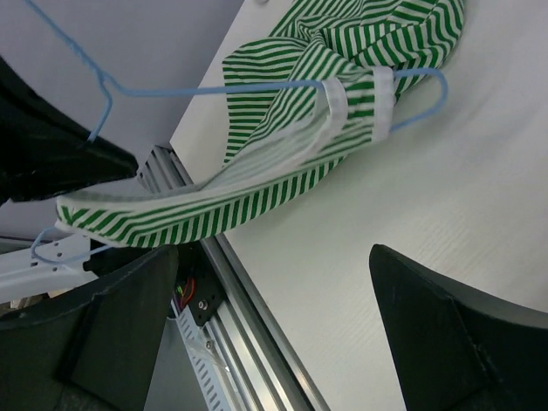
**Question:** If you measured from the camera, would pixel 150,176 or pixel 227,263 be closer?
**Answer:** pixel 227,263

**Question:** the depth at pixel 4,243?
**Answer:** around 66.9cm

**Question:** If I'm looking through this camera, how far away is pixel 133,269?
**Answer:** around 11.3cm

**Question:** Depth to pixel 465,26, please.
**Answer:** around 30.5cm

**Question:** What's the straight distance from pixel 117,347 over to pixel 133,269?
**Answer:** around 2.7cm

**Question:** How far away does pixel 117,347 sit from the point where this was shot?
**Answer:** around 9.5cm

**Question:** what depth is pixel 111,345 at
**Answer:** around 9.1cm

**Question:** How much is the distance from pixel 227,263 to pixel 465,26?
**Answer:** around 38.6cm

